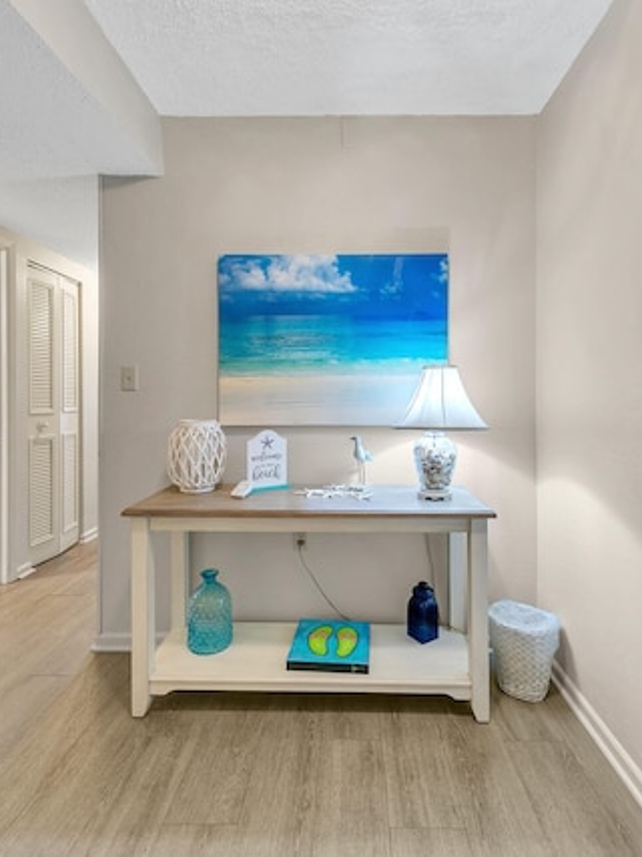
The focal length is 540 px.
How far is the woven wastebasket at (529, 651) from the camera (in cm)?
194.2
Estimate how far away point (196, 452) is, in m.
2.059
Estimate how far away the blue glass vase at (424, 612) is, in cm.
208.6
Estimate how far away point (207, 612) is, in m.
2.014
